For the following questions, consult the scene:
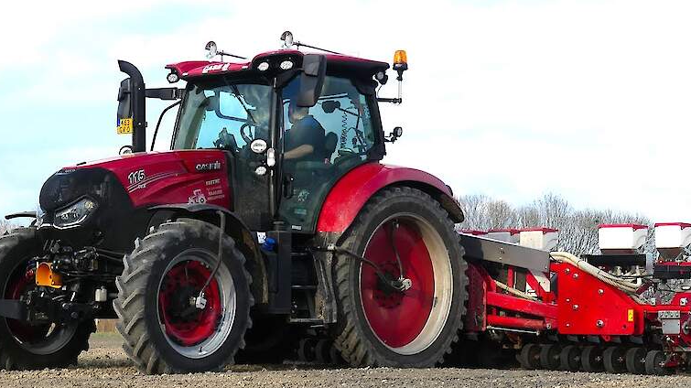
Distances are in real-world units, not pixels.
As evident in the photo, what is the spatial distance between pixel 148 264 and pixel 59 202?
1.28 metres

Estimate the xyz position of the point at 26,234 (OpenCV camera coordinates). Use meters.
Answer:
(-2.88, 0.37, 10.12)

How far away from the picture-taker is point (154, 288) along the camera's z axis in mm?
8737

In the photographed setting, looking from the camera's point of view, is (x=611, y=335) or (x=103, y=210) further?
(x=611, y=335)

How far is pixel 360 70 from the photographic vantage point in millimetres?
11257

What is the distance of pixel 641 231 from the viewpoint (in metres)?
12.2

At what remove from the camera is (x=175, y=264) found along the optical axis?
906 cm

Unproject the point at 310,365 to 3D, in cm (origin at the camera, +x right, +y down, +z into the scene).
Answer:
(-36, 176, 1150)

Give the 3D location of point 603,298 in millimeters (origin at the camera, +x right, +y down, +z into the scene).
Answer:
(2620, 1064, 11421)

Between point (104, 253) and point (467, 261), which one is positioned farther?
point (467, 261)

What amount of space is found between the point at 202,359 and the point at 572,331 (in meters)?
4.25

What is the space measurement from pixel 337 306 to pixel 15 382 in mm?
3080

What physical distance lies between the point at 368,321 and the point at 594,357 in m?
2.68

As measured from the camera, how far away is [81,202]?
31.0ft

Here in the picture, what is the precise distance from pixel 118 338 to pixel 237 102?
16345 mm

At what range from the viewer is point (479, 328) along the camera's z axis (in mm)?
11696

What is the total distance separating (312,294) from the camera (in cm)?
1035

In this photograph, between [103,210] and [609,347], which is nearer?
[103,210]

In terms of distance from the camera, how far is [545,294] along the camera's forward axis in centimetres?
1184

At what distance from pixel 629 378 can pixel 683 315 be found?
4.95ft

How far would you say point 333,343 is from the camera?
10.7 m
